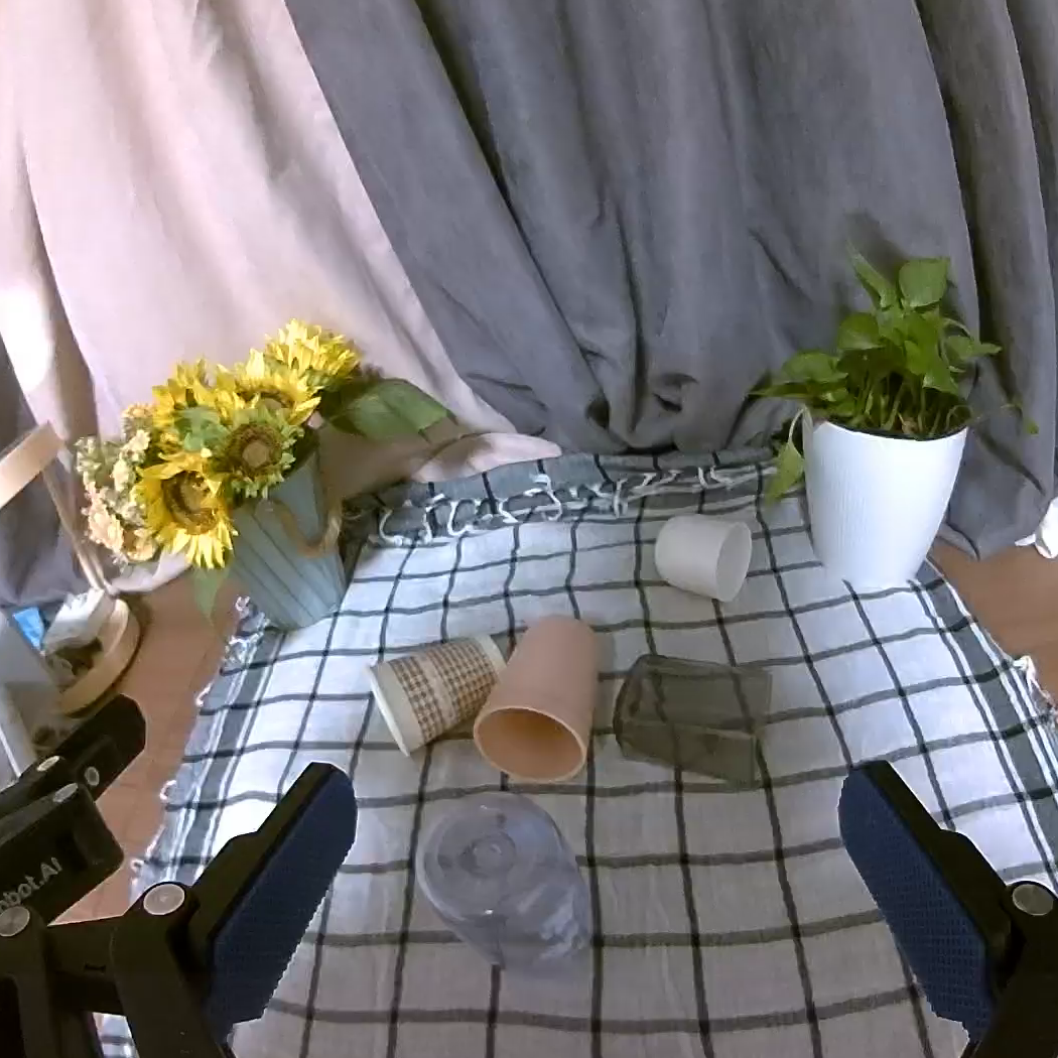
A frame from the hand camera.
Sweeping sideways from the photo's centre, which direction gets you to the edge without ever passing the checked cloth @ 741,1022, left or right? left
If this photo were rotated a quarter turn clockwise, which part would the checked cloth @ 741,1022 end up in, bottom or top? bottom
If the image were rotated 90 degrees clockwise, would the small white cup @ 701,553 be above or below the houndstooth paper cup @ 427,690? below
To drag the small white cup @ 701,553 away from the houndstooth paper cup @ 427,690, should I pull it leftward in the picture? no
